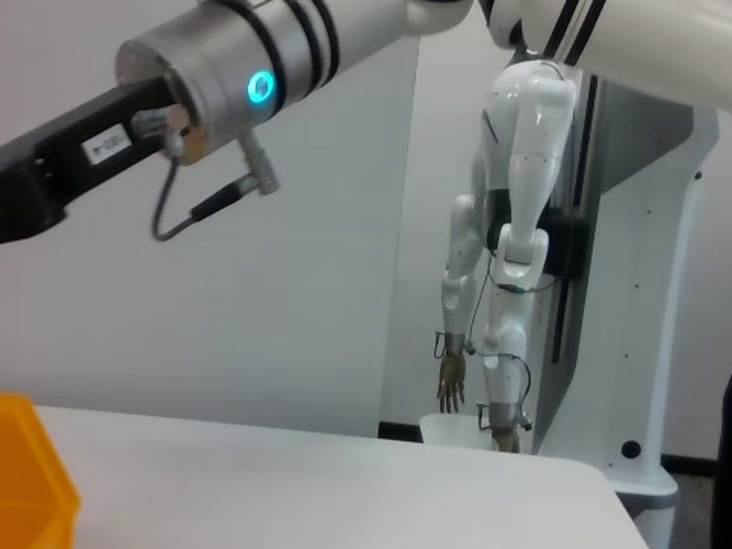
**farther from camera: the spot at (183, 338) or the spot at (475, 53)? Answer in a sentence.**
Of the spot at (183, 338) and the spot at (475, 53), the one with the larger depth is the spot at (475, 53).

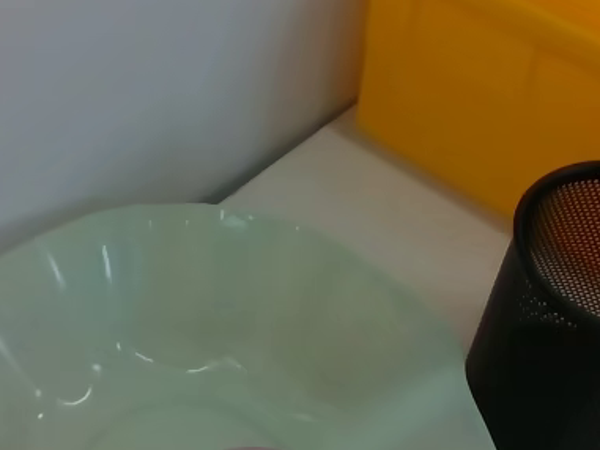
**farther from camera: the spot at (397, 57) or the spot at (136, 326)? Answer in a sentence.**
Of the spot at (397, 57) and the spot at (136, 326), the one with the larger depth is the spot at (397, 57).

